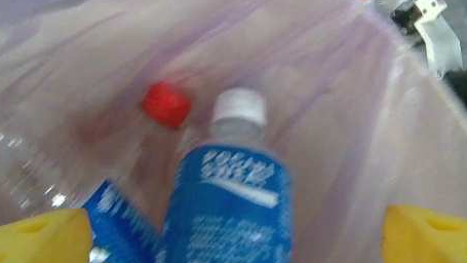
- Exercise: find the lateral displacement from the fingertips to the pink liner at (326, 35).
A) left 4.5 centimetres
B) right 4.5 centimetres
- B) right 4.5 centimetres
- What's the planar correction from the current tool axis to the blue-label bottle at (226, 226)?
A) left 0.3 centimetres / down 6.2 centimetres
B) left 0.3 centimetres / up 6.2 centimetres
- A) left 0.3 centimetres / down 6.2 centimetres
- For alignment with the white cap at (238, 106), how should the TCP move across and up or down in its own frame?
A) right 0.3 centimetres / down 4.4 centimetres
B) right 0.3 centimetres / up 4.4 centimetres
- A) right 0.3 centimetres / down 4.4 centimetres
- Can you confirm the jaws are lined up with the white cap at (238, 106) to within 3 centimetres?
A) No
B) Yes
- A) No
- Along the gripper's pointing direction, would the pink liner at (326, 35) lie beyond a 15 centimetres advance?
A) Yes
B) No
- B) No
